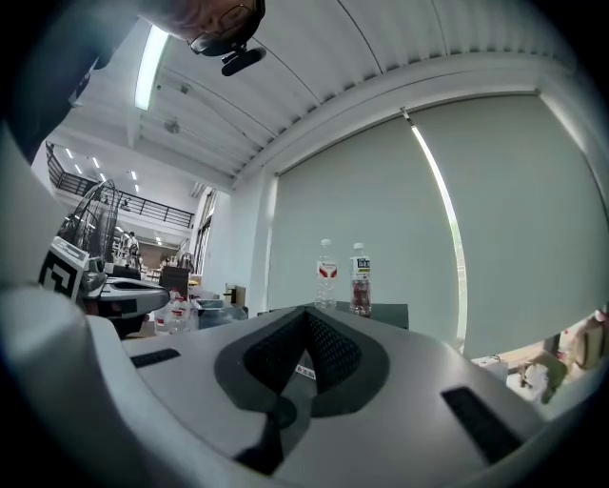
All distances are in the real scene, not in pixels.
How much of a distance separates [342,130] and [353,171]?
1.809 ft

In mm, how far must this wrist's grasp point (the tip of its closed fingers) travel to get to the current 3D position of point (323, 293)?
331

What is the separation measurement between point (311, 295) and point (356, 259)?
931 millimetres

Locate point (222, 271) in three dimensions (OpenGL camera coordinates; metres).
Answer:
(-1.384, -0.532, -2.125)

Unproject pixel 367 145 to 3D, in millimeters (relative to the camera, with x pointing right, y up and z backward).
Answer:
(580, 890, -1178)

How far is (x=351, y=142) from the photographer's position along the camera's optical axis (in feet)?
4.289

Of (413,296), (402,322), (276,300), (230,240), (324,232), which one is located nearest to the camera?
(402,322)

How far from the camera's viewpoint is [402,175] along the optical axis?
3.054 feet

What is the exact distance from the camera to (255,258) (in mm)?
1594

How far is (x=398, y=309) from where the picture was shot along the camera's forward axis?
41.7 cm

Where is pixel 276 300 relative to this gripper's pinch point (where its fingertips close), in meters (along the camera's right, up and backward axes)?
(-0.331, -0.633, -1.395)

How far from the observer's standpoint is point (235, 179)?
2.518 metres

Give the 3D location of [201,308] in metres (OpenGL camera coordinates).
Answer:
(-0.977, -0.645, -1.080)

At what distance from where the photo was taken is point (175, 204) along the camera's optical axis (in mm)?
4912

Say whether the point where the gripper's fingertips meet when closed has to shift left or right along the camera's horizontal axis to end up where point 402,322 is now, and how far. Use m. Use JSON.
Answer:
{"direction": "right", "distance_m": 0.237}

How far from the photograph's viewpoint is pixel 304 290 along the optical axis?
1.293 meters

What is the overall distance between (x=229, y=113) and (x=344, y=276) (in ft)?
7.290

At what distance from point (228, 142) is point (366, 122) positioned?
1.874 m

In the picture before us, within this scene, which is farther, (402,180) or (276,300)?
(276,300)

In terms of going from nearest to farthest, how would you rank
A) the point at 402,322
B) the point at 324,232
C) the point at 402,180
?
the point at 402,322
the point at 402,180
the point at 324,232

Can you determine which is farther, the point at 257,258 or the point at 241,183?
the point at 241,183

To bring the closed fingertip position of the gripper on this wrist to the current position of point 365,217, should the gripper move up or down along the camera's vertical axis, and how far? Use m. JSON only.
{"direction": "up", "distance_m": 0.215}

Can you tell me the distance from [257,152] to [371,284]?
7.661ft

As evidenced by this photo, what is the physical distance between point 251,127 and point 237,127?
0.643 feet

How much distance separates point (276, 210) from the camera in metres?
1.857

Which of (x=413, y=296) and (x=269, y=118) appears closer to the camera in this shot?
(x=413, y=296)

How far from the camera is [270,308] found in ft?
5.039
